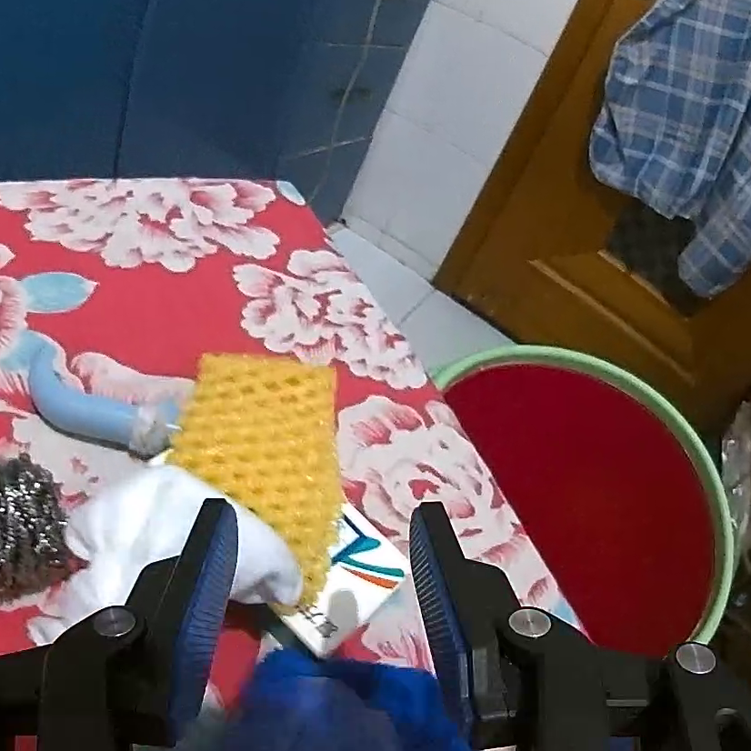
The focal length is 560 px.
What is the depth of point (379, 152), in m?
1.299
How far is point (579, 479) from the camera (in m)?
0.424
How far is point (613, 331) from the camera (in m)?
1.177
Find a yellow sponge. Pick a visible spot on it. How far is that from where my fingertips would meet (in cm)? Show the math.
Where the fingertips would meet: pixel (327, 515), depth ≈ 13.1 cm
Yellow sponge: pixel (257, 427), depth ≈ 18.2 cm
Ahead = object depth - fingertip depth = 18.2 - 13.1 = 5.1 cm
Right of the fingertips ≈ -2.3 cm
Down from the fingertips ≈ -1.6 cm
Total distance = sqrt(ahead^2 + right^2 + down^2) = sqrt(5.1^2 + (-2.3)^2 + (-1.6)^2) = 5.8 cm
